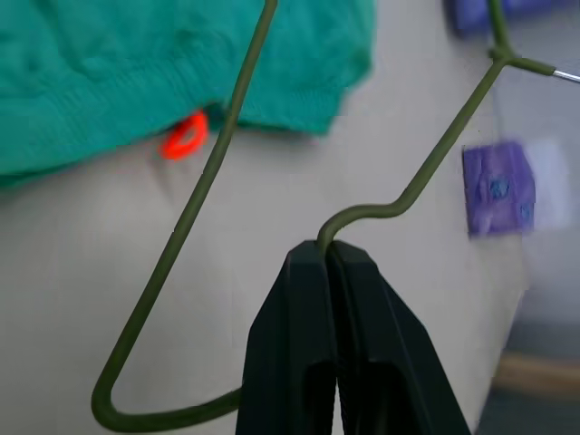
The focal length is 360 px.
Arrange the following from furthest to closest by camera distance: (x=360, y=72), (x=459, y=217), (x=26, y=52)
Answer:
(x=459, y=217) → (x=360, y=72) → (x=26, y=52)

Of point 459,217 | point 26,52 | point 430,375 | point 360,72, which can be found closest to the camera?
point 430,375

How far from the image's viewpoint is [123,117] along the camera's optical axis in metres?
0.14

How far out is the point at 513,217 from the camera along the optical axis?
0.47 meters

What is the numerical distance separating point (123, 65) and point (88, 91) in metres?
0.02

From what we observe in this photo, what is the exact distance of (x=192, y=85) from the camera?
6.01 inches

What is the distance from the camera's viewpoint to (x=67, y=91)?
123 mm

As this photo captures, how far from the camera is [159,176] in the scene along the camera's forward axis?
0.519ft

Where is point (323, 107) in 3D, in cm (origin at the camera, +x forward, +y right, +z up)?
(23.0, 2.5, 7.1)

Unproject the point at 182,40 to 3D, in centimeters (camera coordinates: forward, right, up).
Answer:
(15.1, -4.4, 7.5)

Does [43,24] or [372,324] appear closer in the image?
[372,324]

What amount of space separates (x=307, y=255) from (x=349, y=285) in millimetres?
13

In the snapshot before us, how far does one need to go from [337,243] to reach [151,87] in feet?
0.34

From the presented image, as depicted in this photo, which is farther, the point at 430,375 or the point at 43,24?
the point at 43,24

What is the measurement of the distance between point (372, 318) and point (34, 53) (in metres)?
0.13

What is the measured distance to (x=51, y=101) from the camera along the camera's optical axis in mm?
119

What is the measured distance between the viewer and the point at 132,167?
0.15 metres

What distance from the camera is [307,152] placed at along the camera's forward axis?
240mm

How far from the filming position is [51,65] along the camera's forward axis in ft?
0.39

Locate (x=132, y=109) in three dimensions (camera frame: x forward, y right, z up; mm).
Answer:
(137, -59, 42)

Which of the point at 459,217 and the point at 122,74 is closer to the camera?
the point at 122,74

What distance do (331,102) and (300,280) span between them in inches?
7.30

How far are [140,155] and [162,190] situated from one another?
18 mm
